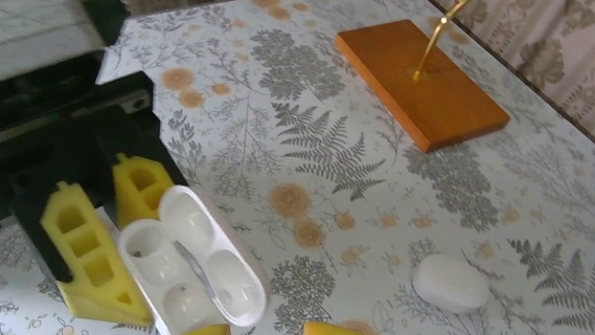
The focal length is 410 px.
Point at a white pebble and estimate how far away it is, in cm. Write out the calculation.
Pixel: (451, 283)
Opposite edges: (439, 308), (463, 261)
Span in the image = √((463 - 439)² + (308 - 261)²) = 53 px
Physical span ≈ 4.5 cm
Depth = focal length × physical span / span in the image = 410 × 4.5 / 53 = 34.8 cm
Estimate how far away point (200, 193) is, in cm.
15.8
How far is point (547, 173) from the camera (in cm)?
45.3
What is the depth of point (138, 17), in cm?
57.0
